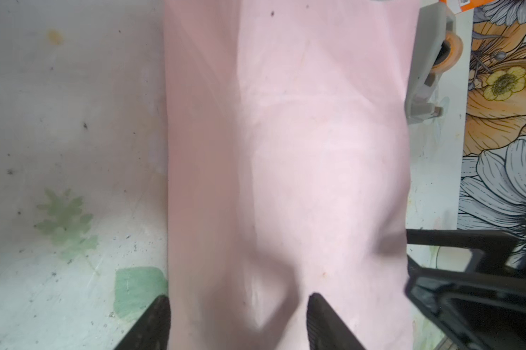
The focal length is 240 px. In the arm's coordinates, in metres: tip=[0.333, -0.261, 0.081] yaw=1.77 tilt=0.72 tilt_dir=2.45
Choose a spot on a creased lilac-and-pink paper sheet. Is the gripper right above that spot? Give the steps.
Creased lilac-and-pink paper sheet: at (287, 55)
Going straight down, the gripper lands at: (238, 311)
Error right in the picture ≈ 0.008 m
Error up in the picture ≈ 0.088 m
Picture right, in the arm's axes = (cos(yaw), sin(yaw)) = (cos(1.77), sin(1.77)) = (-0.198, 0.980)
Picture up, in the arm's axes = (-sin(yaw), cos(yaw)) = (-0.980, -0.198)
Move = error right × picture right + error up × picture up = 0.008 × (-0.198, 0.980) + 0.088 × (-0.980, -0.198) = (-0.088, -0.010) m
Target = tip + move = (0.333, -0.261) + (-0.088, -0.010) = (0.245, -0.271) m
Distance to move = √((-0.088)² + (-0.010)²) = 0.089 m
Lined up (within 0.02 m)? 0.089 ≥ 0.02, so no
